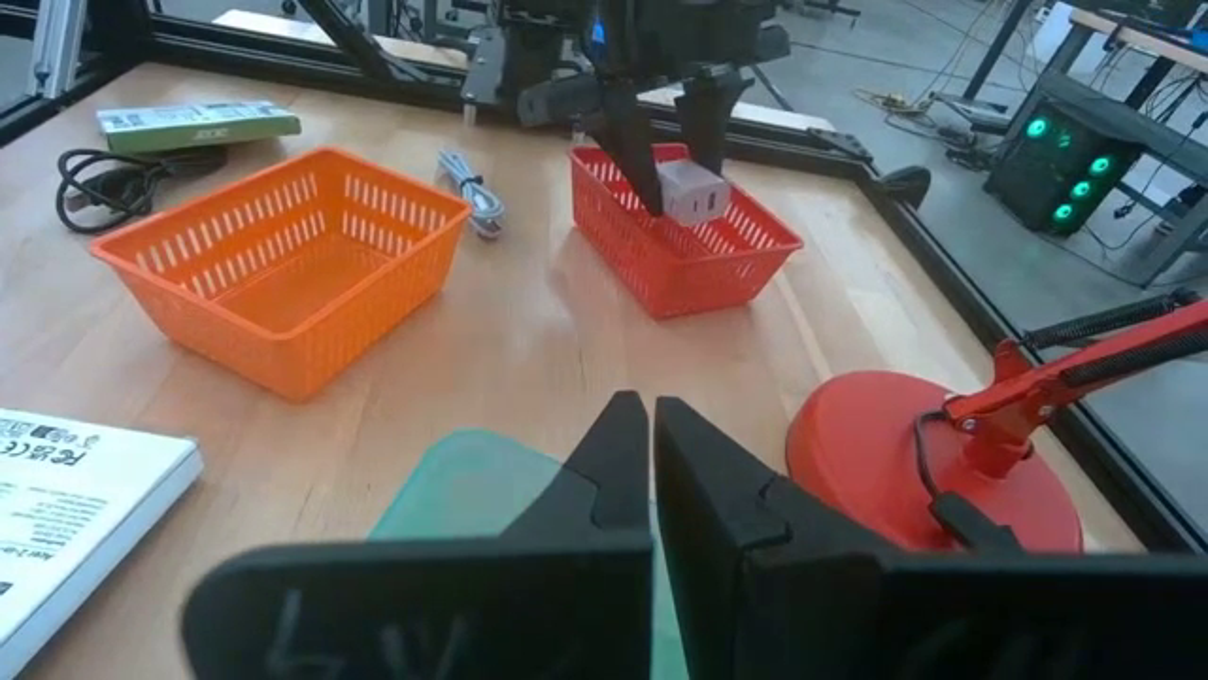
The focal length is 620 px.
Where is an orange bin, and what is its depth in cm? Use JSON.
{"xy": [274, 272], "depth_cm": 36.7}
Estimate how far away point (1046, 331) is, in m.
0.29
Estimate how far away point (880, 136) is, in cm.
356.4
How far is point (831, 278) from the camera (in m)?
0.50
